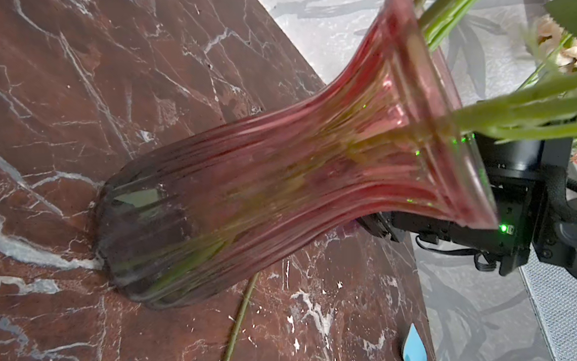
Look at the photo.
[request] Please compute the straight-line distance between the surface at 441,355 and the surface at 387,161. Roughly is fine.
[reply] About 83 cm.
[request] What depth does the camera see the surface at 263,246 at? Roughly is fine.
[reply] Around 18 cm.
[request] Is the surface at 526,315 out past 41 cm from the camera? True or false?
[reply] true
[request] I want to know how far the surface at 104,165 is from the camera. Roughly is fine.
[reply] That's 24 cm.
